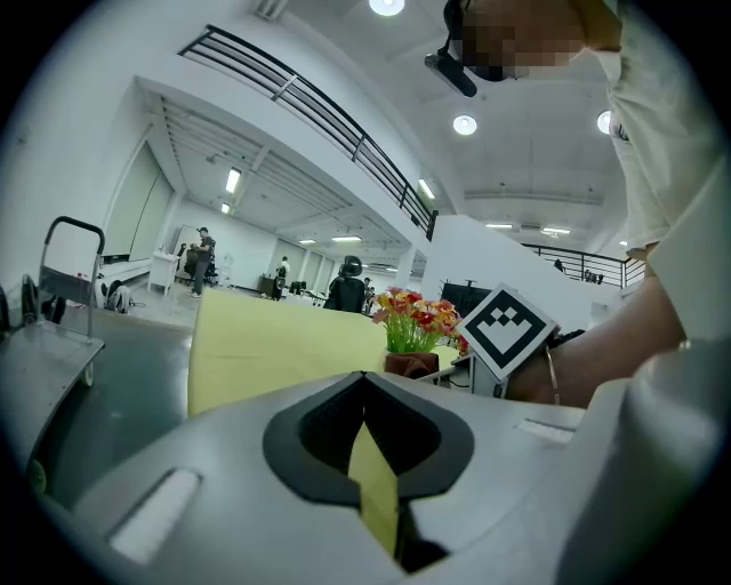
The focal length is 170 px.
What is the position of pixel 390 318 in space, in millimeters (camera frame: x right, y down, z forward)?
(43, 49, 289)

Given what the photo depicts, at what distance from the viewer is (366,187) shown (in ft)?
8.533

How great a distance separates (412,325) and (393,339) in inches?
1.72

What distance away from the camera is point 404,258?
403.2 centimetres

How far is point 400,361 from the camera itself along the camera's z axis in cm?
22.8

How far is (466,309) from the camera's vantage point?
337.0 cm

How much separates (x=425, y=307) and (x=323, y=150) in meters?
2.612

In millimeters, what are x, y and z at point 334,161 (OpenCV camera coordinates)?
(-431, -1806, 2090)

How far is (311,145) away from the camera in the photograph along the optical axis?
1805mm

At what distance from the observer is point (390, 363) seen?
23.2cm

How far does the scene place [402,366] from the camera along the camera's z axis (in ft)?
0.736

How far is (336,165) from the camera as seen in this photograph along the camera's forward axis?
213.2cm

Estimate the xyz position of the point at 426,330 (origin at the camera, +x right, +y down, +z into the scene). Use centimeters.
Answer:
(10.5, 7.0, 27.9)

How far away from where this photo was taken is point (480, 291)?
129.01 inches
